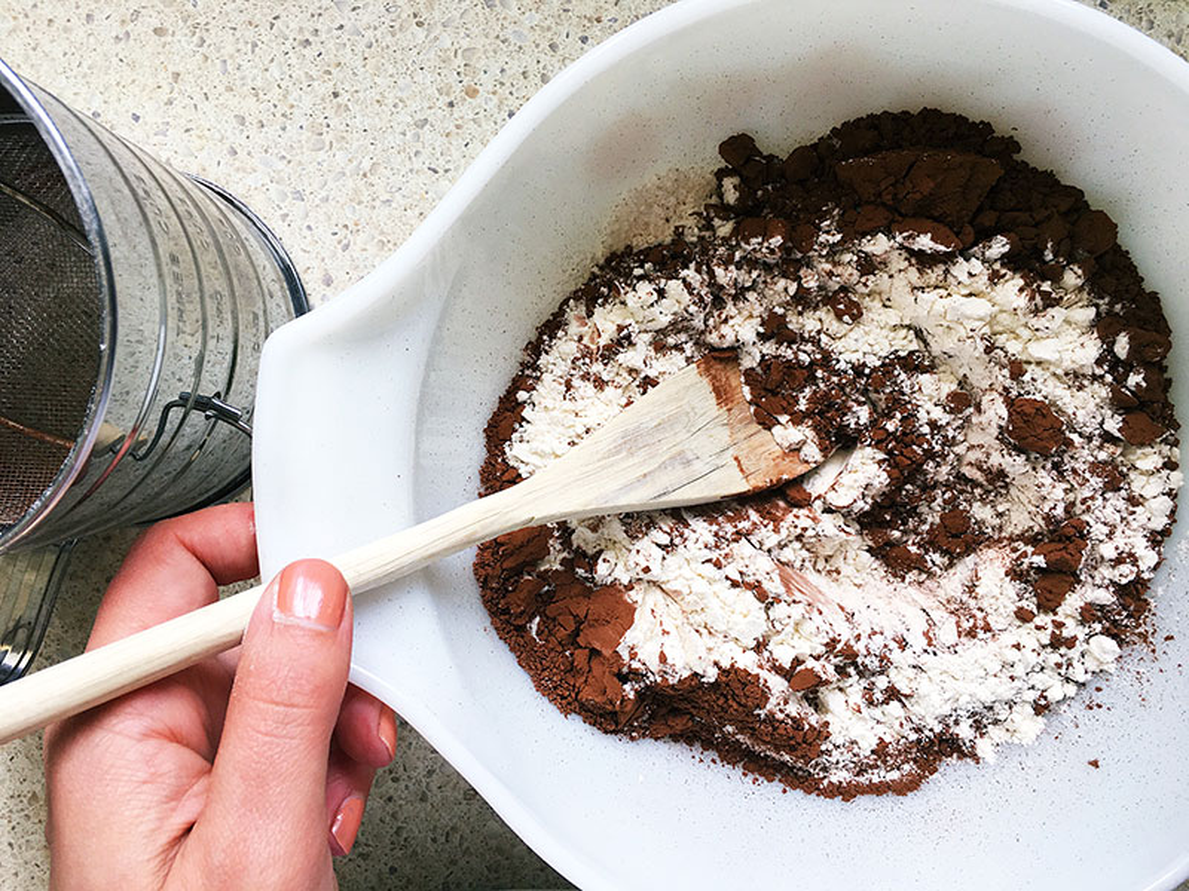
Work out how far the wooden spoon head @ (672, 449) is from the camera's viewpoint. 12.6 in
